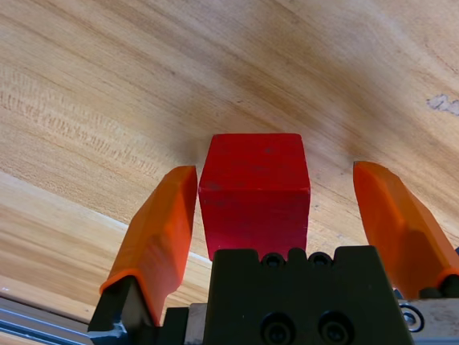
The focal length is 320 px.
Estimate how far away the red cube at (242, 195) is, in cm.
11.0
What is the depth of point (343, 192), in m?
0.161
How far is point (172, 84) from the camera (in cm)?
13.2
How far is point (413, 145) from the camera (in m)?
0.145
